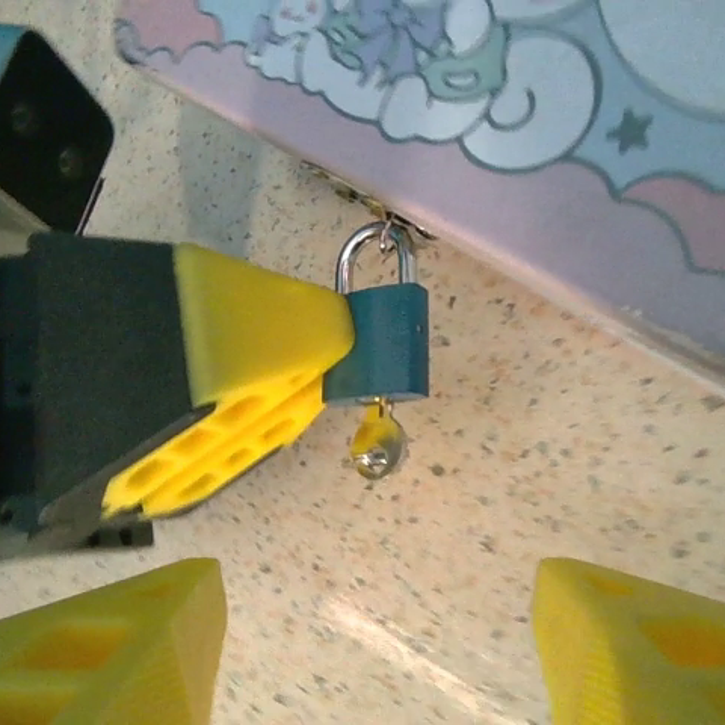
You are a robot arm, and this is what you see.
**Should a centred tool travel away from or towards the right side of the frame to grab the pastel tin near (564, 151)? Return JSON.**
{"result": "towards"}

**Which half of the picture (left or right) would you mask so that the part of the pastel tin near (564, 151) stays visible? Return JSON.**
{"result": "left"}

